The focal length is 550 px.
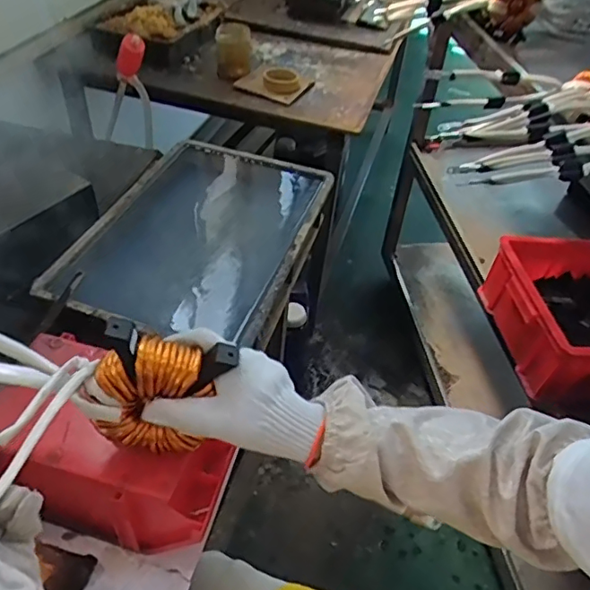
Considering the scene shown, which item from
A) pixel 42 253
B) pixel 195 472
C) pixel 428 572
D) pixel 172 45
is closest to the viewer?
pixel 195 472

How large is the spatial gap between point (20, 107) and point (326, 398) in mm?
1453

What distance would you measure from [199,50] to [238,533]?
1.329 metres

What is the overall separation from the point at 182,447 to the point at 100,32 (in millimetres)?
1353

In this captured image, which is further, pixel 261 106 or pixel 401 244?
pixel 401 244

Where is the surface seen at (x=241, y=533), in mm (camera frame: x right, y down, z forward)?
(-131, 583, 1351)

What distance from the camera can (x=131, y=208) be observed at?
86.9 cm

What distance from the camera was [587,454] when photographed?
0.381m

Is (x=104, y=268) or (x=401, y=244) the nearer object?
(x=104, y=268)

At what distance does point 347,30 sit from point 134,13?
73.0 cm

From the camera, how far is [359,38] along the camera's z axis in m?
1.885

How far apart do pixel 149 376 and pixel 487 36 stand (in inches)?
56.17

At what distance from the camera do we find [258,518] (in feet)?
4.417

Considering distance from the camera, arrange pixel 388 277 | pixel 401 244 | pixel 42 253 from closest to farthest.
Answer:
pixel 42 253
pixel 388 277
pixel 401 244

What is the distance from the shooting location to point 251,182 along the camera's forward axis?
977 mm

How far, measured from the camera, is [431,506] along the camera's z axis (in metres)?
0.422

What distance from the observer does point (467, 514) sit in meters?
0.421

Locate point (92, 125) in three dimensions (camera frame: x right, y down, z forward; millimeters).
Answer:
(-579, -484, 1580)

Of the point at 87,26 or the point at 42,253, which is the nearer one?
the point at 42,253

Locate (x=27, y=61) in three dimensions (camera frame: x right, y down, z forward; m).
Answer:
(-0.717, -0.626, 1.479)

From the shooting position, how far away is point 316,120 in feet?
4.454

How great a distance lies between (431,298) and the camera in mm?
1813

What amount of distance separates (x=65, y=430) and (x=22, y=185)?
1.169 ft
